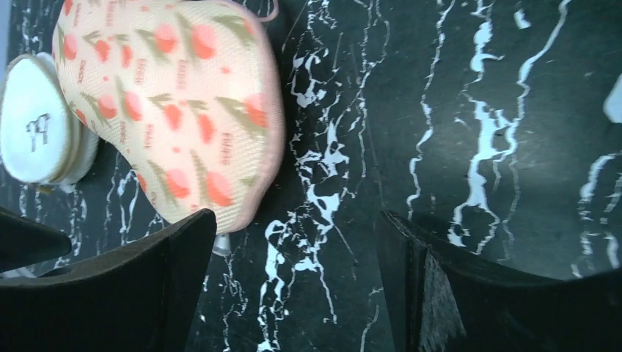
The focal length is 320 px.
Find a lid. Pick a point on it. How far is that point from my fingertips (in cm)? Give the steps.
Where the fingertips would meet: at (293, 216), depth ≈ 14.9 cm
Lid: at (35, 124), depth ≈ 39.4 cm
Forward = object depth - fingertip depth = 39.4 - 14.9 = 24.5 cm
Right of the fingertips ≈ -33.8 cm
Down from the fingertips ≈ -8.6 cm
Straight-line distance = sqrt(forward^2 + right^2 + down^2) = sqrt(24.5^2 + (-33.8)^2 + (-8.6)^2) = 42.6 cm
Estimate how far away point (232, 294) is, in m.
0.282
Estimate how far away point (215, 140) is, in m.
0.222
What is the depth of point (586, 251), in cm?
16.4
